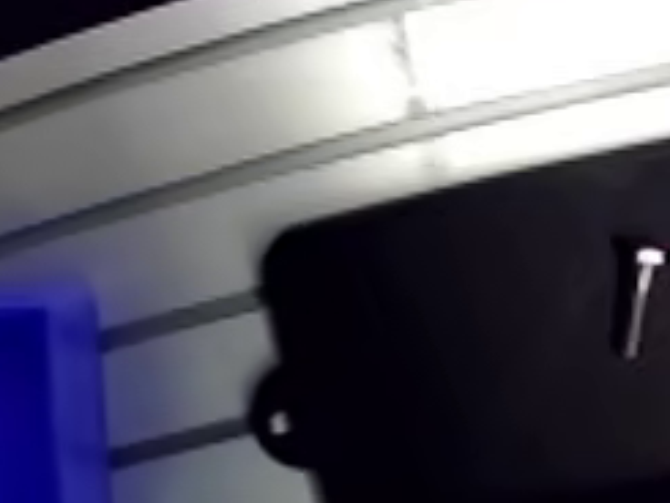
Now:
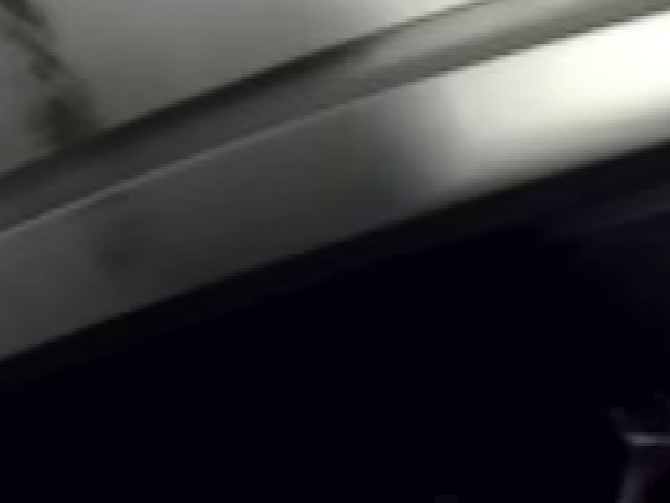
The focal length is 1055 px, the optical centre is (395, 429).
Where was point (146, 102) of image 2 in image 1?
[452, 103]
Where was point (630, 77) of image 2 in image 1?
[641, 114]
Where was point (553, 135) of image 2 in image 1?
[610, 134]
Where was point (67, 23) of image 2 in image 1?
[424, 66]
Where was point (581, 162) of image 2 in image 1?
[620, 146]
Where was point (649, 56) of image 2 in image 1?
[649, 106]
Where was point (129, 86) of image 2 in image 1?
[446, 95]
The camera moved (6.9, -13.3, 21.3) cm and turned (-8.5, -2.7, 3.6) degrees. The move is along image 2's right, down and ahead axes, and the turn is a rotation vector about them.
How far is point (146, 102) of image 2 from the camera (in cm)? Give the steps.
In image 1: (452, 103)
Lens distortion: too large to triangulate
Estimated depth ≈ 15.5 cm
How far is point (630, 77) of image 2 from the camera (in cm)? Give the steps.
In image 1: (641, 114)
Lens distortion: too large to triangulate
Estimated depth ≈ 15.4 cm
